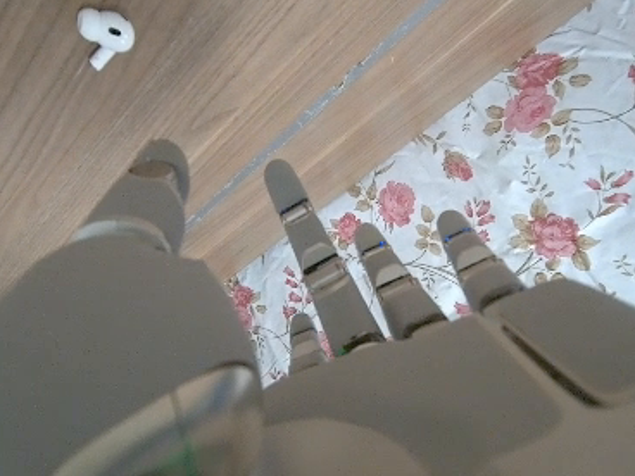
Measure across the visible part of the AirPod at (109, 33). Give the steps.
Real size ≈ 2.1 cm
Edge pixels: (88, 40), (132, 26)
Size in the image = √((132 - 88)² + (40 - 26)²) = 46 px
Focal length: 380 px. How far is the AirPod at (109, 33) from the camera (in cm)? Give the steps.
Distance = focal length × real size / size in the image = 380 × 2.1 / 46 = 17.3 cm
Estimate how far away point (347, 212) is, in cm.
63.6
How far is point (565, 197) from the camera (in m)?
0.495
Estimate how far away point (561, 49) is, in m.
0.492
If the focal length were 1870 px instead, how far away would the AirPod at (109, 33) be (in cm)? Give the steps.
Distance = focal length × real size / size in the image = 1870 × 2.1 / 46 = 85.4 cm
